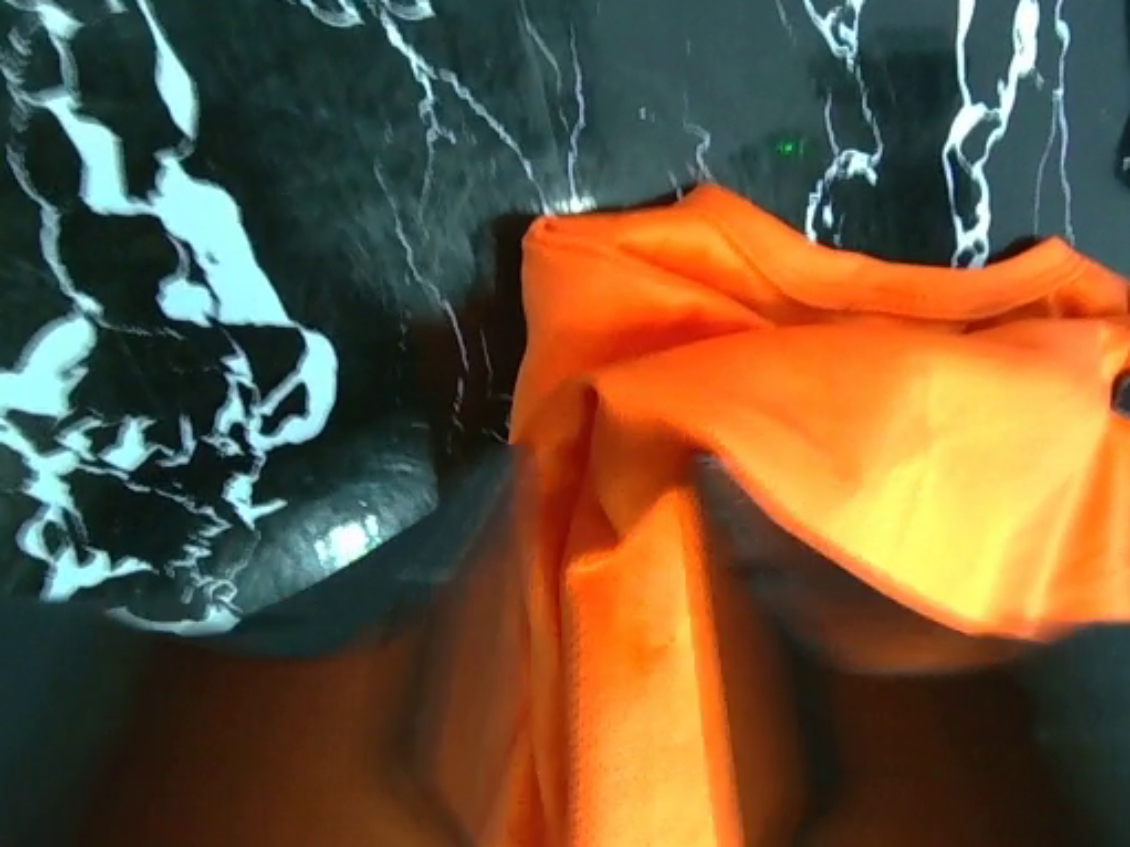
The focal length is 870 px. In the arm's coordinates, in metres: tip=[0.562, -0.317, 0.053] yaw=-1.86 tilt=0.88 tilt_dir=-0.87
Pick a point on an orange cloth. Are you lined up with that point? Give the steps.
Orange cloth: pixel (916, 416)
Spot straight below the gripper: (607, 475)
Error right in the picture ~ 0.075 m
Error up in the picture ~ 0.003 m
Picture right, in the arm's axes = (cos(yaw), sin(yaw)) = (cos(-1.86), sin(-1.86)) = (-0.285, -0.958)
Picture up, in the arm's axes = (-sin(yaw), cos(yaw)) = (0.958, -0.285)
Move = error right * picture right + error up * picture up = 0.075 * (-0.285, -0.958) + 0.003 * (0.958, -0.285) = (-0.019, -0.073) m
New position = tip + move = (0.562, -0.317) + (-0.019, -0.073) = (0.543, -0.390) m
Distance to move = sqrt((-0.019)**2 + (-0.073)**2) = 0.075 m
Lined up (within 0.02 m)? 0.075 >= 0.02, so no
